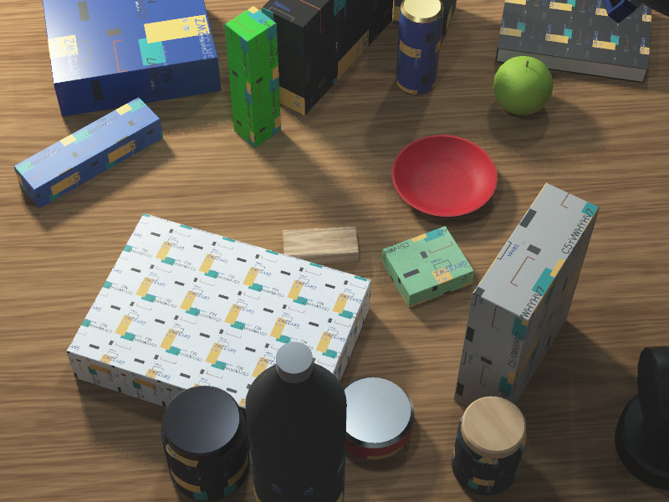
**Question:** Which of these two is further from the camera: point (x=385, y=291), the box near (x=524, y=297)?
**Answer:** Point (x=385, y=291).

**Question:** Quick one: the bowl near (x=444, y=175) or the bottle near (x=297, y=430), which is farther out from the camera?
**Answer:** The bowl.

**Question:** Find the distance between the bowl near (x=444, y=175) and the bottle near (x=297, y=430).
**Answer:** About 0.56 metres.

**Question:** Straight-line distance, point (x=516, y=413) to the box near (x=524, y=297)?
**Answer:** About 0.13 metres.

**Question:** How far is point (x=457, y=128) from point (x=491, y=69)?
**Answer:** About 0.12 metres.

